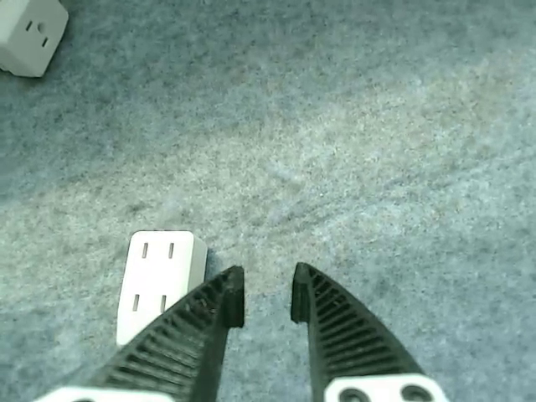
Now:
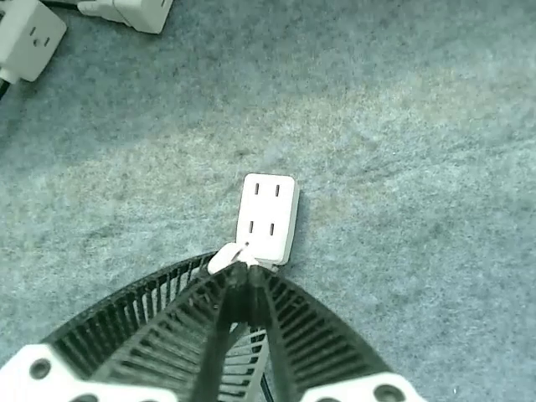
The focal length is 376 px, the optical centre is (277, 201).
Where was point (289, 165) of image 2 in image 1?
[194, 218]
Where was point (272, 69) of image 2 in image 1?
[174, 109]
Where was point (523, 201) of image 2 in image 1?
[480, 241]
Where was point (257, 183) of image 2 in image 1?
[146, 243]
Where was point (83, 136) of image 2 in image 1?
out of view
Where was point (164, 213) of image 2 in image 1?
[31, 293]
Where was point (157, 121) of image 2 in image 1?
[30, 176]
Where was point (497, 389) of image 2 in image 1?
out of view
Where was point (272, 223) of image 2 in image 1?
[164, 294]
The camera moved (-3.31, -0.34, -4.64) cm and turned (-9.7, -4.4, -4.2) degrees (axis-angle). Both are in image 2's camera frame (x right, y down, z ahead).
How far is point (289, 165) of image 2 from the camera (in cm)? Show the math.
Match in image 1: (194, 218)
Lens distortion: small
With the camera's turn undone = (194, 218) rotated by (9.7, 4.4, 4.2) degrees = (225, 149)
Disparity in x = 225 − 289 = -64 px
Pixels from centre = 225 − 277 = -52 px
Depth = (focal length × move right − pixels from centre × move ahead) ÷ disparity = (376 × (-3.31) − (-52) × (-4.64)) ÷ (-64) = (-1244.56 − 241.28) ÷ (-64) = -1485.84 ÷ (-64) = 23.2 cm
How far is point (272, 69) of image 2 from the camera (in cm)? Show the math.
Match in image 1: (174, 109)
Lens distortion: small
With the camera's turn undone = (174, 109) rotated by (9.7, 4.4, 4.2) degrees = (209, 34)
Disparity in x = 209 − 272 = -63 px
Pixels from centre = 209 − 277 = -68 px
Depth = (focal length × move right − pixels from centre × move ahead) ÷ disparity = (376 × (-3.31) − (-68) × (-4.64)) ÷ (-63) = (-1244.56 − 315.52) ÷ (-63) = -1560.08 ÷ (-63) = 24.8 cm
